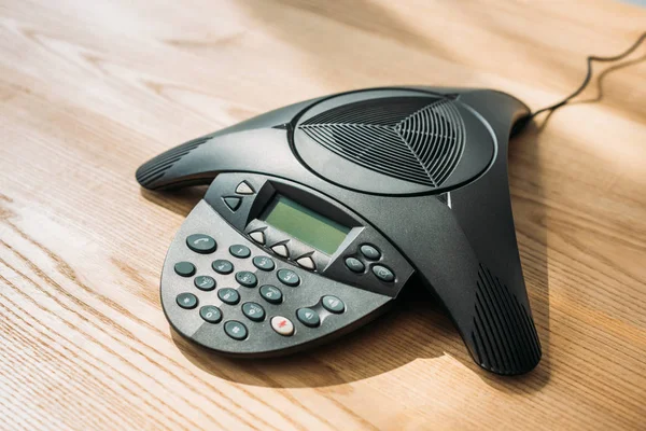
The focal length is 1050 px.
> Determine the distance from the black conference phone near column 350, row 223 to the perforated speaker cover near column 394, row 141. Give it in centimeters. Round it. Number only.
10
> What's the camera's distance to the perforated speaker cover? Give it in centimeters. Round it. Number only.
86
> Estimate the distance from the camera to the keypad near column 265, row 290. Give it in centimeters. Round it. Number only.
77
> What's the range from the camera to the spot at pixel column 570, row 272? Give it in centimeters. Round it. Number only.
86
